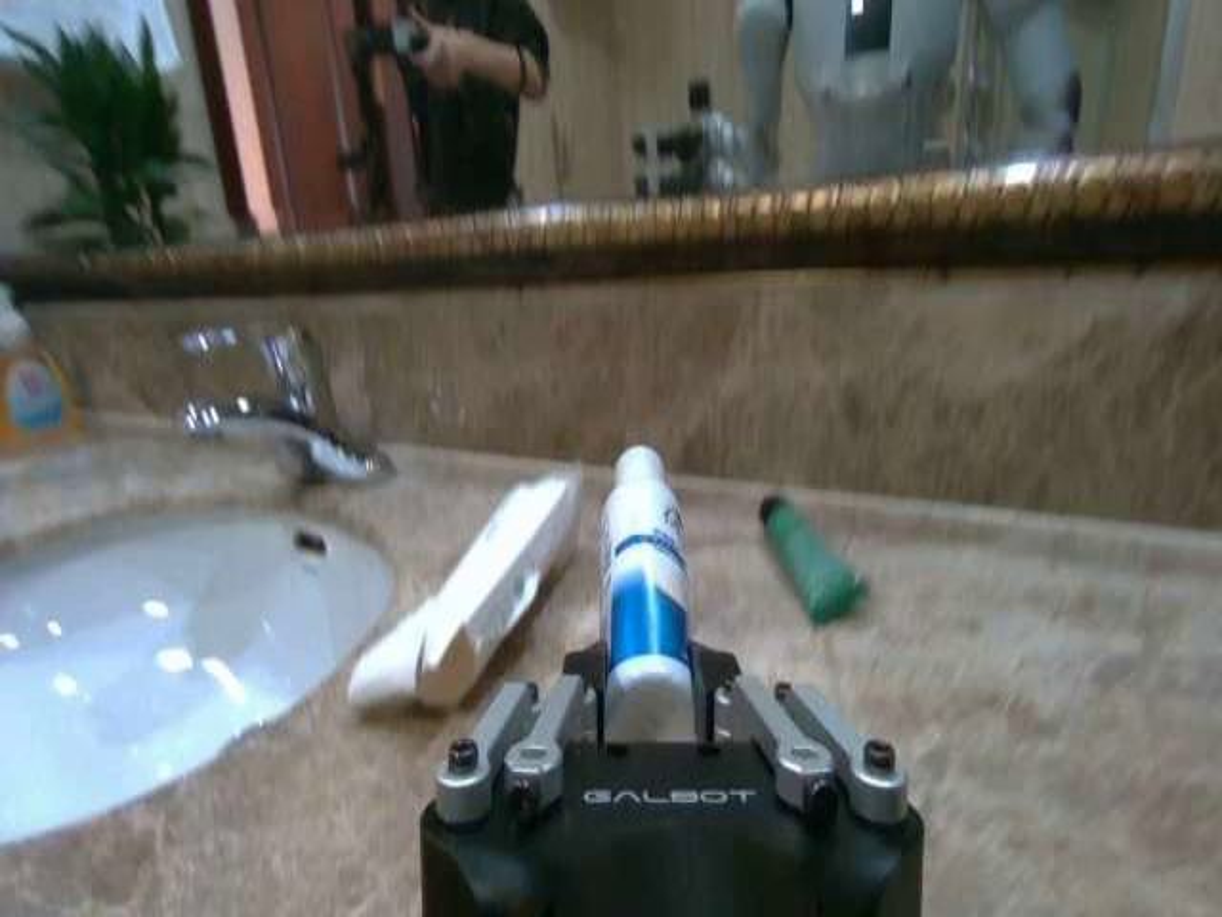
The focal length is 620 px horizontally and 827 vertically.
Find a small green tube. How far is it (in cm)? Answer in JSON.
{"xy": [829, 587], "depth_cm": 36.4}
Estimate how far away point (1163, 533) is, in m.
0.41
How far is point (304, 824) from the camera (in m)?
0.28
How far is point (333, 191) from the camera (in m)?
2.17
